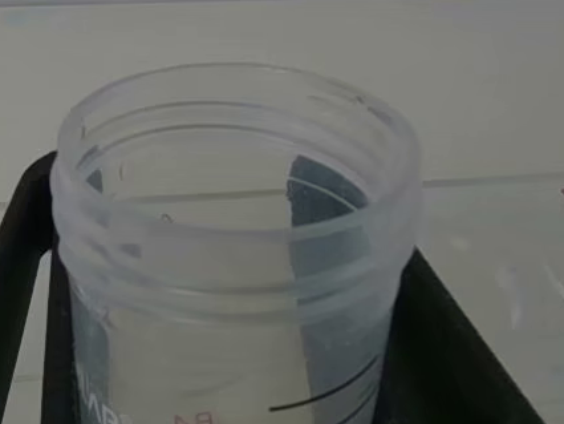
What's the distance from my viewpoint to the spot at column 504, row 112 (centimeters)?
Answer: It's 32.0 cm away.
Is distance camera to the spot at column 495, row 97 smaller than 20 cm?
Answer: no
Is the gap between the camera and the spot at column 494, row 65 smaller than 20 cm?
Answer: no
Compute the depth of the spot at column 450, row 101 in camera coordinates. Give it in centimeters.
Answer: The camera is 32.0 cm from the spot at column 450, row 101.
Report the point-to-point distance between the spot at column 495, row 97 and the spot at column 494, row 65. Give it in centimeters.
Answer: Roughly 1.9 cm.
